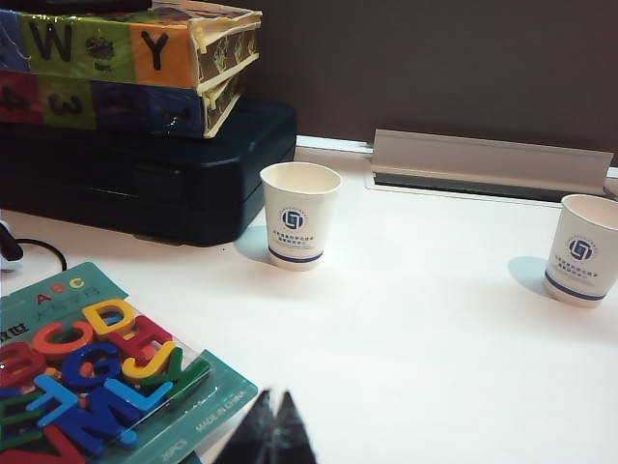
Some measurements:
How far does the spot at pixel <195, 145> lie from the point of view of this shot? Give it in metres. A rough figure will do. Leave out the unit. 0.43
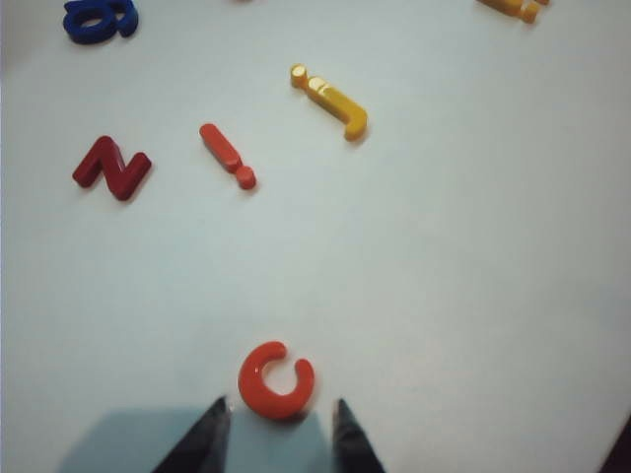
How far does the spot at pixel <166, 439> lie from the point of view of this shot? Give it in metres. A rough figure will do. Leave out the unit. 0.14
